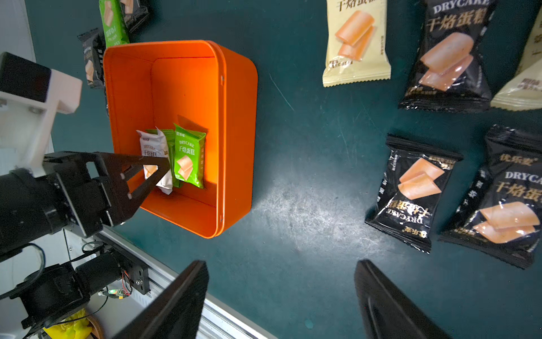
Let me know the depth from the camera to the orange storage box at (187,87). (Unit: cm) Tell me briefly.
Depth: 26.1 centimeters.

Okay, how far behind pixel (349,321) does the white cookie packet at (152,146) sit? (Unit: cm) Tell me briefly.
I'd say 4.0 centimeters.

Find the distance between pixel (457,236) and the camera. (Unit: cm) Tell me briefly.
Estimated at 15.3 centimeters.

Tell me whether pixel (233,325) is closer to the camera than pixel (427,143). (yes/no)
No

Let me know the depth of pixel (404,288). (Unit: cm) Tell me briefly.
Close to 18.7 centimeters.

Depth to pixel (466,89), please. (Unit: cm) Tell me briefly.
About 13.0 centimeters.

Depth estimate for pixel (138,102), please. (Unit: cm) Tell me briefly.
It's 27.2 centimeters away.

